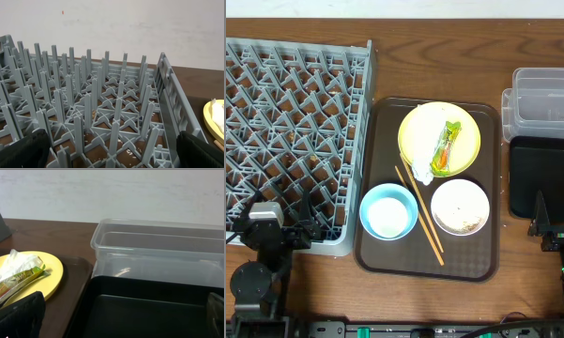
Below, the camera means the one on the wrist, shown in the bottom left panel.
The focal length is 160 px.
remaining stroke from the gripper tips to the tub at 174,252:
0.19 m
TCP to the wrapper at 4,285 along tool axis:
0.16 m
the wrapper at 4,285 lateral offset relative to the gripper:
left 0.21 m
